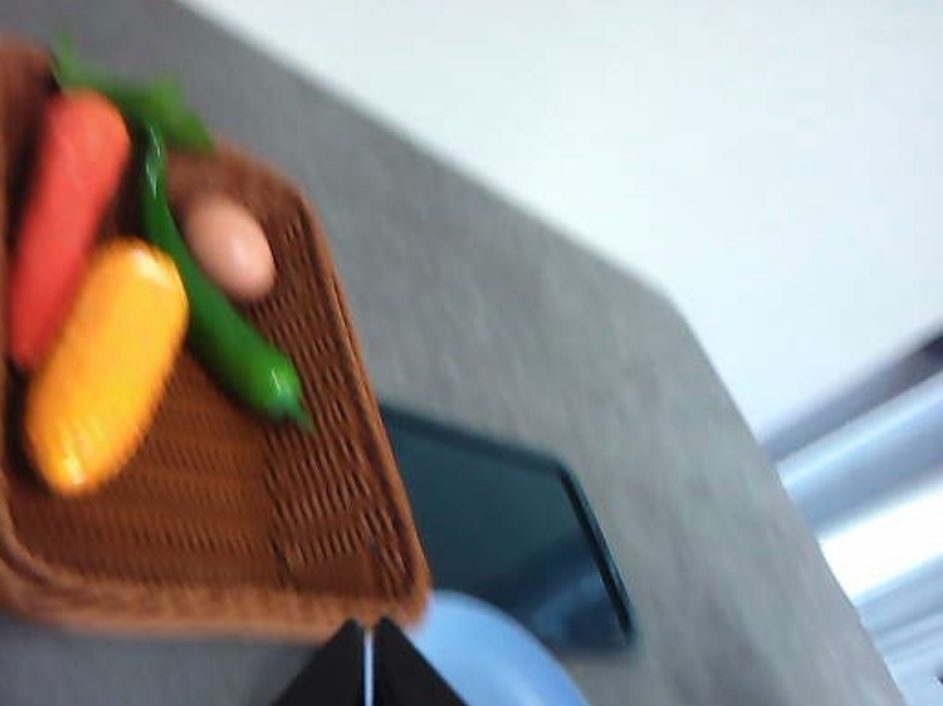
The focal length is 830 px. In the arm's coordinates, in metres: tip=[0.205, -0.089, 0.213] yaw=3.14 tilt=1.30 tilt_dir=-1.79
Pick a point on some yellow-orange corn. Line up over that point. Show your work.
Yellow-orange corn: at (105, 367)
Going straight down, the gripper lands: below the image
Offset right in the image ≈ -0.029 m
Offset up in the image ≈ 0.189 m
Image right, in the arm's axes = (cos(yaw), sin(yaw)) = (cos(3.14), sin(3.14)) = (-1.000, 0.002)
Image up, in the arm's axes = (-sin(yaw), cos(yaw)) = (-0.002, -1.000)
Move = offset right × image right + offset up × image up = -0.029 × (-1.000, 0.002) + 0.189 × (-0.002, -1.000) = (0.029, -0.189) m
New position = tip + move = (0.205, -0.089) + (0.029, -0.189) = (0.234, -0.278) m
Length of the move = √(0.029² + (-0.189)²) = 0.191 m
Lined up already (within 0.02 m)? 0.191 ≥ 0.02, so no
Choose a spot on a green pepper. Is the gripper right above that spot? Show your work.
Green pepper: at (221, 329)
Going straight down, the gripper lands: below the image
Offset right in the image ≈ 0.017 m
Offset up in the image ≈ 0.280 m
Image right, in the arm's axes = (cos(yaw), sin(yaw)) = (cos(3.14), sin(3.14)) = (-1.000, 0.002)
Image up, in the arm's axes = (-sin(yaw), cos(yaw)) = (-0.002, -1.000)
Move = offset right × image right + offset up × image up = 0.017 × (-1.000, 0.002) + 0.280 × (-0.002, -1.000) = (-0.018, -0.280) m
New position = tip + move = (0.205, -0.089) + (-0.018, -0.280) = (0.187, -0.369) m
Length of the move = √((-0.018)² + (-0.280)²) = 0.281 m
Lined up (within 0.02 m)? 0.281 ≥ 0.02, so no
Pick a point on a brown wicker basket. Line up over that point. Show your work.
Brown wicker basket: at (320, 551)
Going straight down, the gripper lands: below the image
Offset right in the image ≈ 0.095 m
Offset up in the image ≈ 0.185 m
Image right, in the arm's axes = (cos(yaw), sin(yaw)) = (cos(3.14), sin(3.14)) = (-1.000, 0.002)
Image up, in the arm's axes = (-sin(yaw), cos(yaw)) = (-0.002, -1.000)
Move = offset right × image right + offset up × image up = 0.095 × (-1.000, 0.002) + 0.185 × (-0.002, -1.000) = (-0.095, -0.185) m
New position = tip + move = (0.205, -0.089) + (-0.095, -0.185) = (0.110, -0.274) m
Length of the move = √((-0.095)² + (-0.185)²) = 0.208 m
Lined up already (within 0.02 m)? 0.208 ≥ 0.02, so no
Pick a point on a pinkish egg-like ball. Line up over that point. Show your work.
Pinkish egg-like ball: at (232, 246)
Going straight down, the gripper lands: below the image
Offset right in the image ≈ 0.007 m
Offset up in the image ≈ 0.335 m
Image right, in the arm's axes = (cos(yaw), sin(yaw)) = (cos(3.14), sin(3.14)) = (-1.000, 0.002)
Image up, in the arm's axes = (-sin(yaw), cos(yaw)) = (-0.002, -1.000)
Move = offset right × image right + offset up × image up = 0.007 × (-1.000, 0.002) + 0.335 × (-0.002, -1.000) = (-0.008, -0.335) m
New position = tip + move = (0.205, -0.089) + (-0.008, -0.335) = (0.197, -0.424) m
Length of the move = √((-0.008)² + (-0.335)²) = 0.335 m
Lined up already (within 0.02 m)? 0.335 ≥ 0.02, so no
